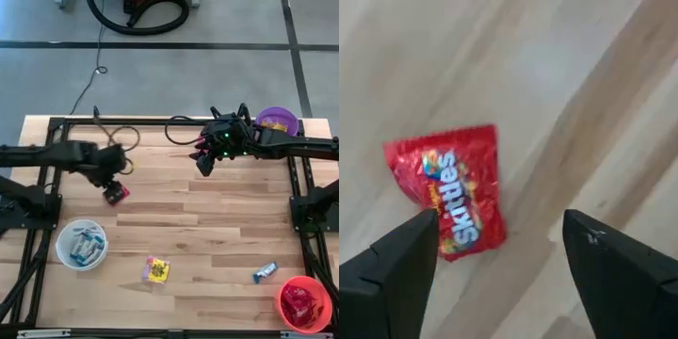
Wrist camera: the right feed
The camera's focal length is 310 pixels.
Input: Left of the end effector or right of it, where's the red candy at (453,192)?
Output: left
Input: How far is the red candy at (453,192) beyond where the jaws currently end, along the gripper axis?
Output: about 7 centimeters
